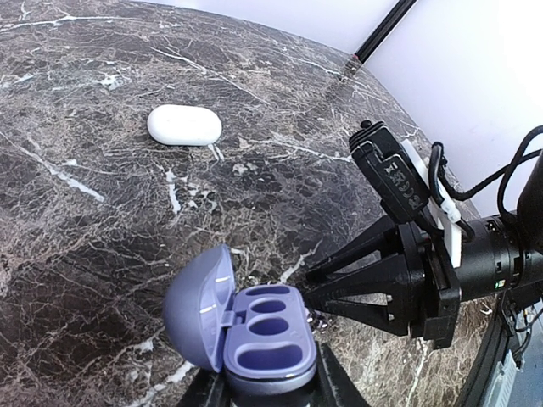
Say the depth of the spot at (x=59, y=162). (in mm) The spot at (x=59, y=162) sits about 176 millimeters away.
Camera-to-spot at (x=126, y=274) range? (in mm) It's roughly 163 millimeters from the lens.
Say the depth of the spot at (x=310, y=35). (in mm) 663 millimeters.
